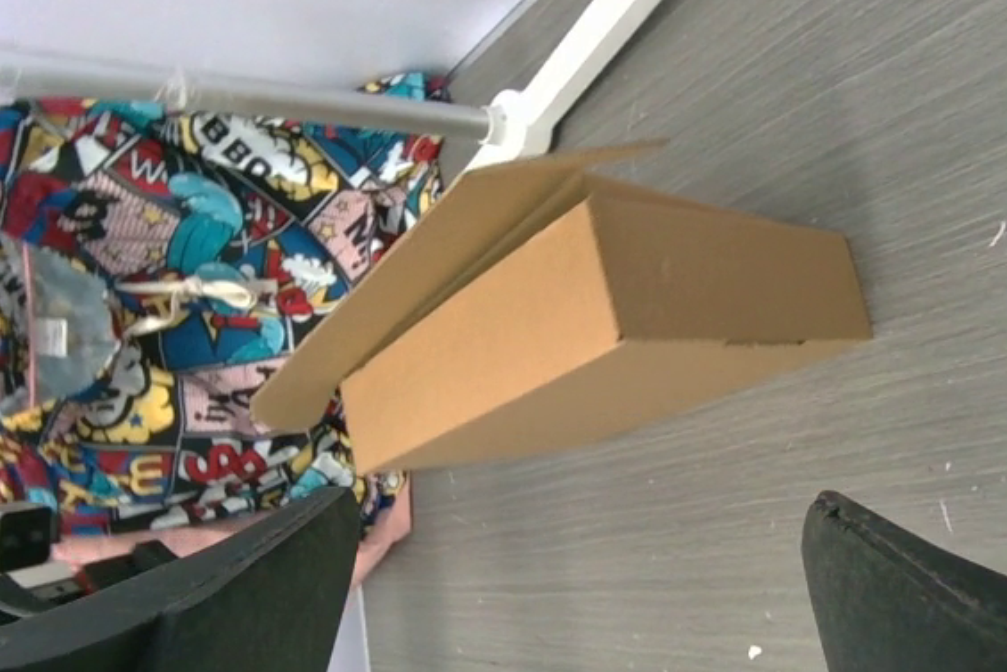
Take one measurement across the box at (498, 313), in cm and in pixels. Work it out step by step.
Real size ≈ 29.7 cm
Endpoints: (293, 355), (847, 244)
Size in the image = √((847 - 293)² + (355 - 244)²) = 565 px
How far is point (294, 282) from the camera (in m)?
0.824
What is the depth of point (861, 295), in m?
0.407
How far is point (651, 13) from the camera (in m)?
0.521
